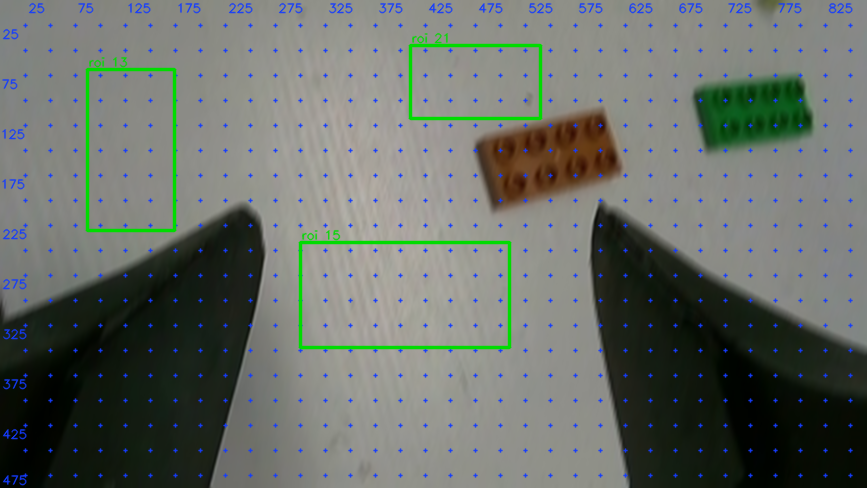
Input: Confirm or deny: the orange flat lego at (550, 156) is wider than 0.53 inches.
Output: yes
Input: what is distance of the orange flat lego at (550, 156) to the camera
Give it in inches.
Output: 13.3
